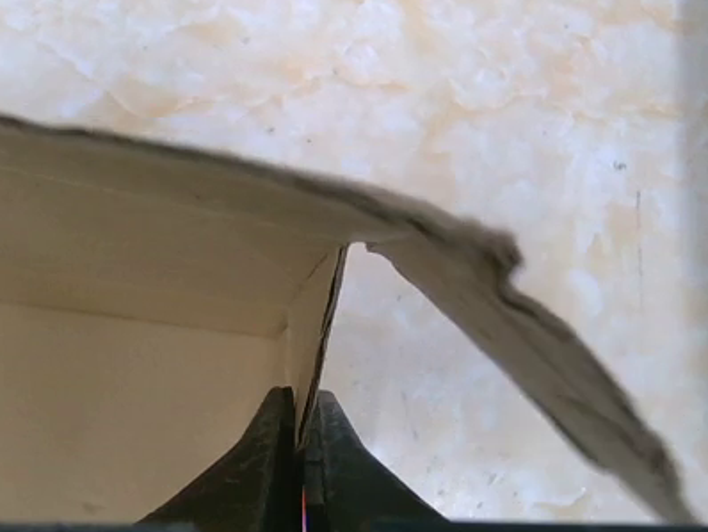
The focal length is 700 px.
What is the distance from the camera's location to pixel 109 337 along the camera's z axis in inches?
12.80

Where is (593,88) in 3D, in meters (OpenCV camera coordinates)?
(0.126, -0.093, 0.384)

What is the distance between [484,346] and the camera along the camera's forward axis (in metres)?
0.344

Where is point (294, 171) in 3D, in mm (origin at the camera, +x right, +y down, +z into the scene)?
(-31, -47, 357)

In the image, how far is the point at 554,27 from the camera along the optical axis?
1.280 ft

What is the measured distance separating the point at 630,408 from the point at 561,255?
82 millimetres

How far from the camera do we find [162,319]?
0.329 metres

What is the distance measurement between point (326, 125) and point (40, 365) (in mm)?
184

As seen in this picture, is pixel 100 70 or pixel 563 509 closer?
pixel 563 509

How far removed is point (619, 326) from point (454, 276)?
0.086m

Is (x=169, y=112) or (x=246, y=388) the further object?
(x=169, y=112)

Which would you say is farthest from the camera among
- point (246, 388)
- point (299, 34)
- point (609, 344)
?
point (299, 34)

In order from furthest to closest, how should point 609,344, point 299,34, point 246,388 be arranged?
point 299,34, point 609,344, point 246,388

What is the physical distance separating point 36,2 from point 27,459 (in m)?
0.234

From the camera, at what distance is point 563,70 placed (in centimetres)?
38.4

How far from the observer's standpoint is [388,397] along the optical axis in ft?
1.090

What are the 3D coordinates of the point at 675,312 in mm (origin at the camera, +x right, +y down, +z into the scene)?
(161, 24, 358)

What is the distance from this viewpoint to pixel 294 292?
32.3 cm

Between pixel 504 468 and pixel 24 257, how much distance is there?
0.246 m

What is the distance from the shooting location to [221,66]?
1.199ft

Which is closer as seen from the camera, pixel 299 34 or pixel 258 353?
pixel 258 353

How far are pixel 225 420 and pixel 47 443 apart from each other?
0.273 feet

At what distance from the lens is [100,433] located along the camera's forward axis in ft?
1.030
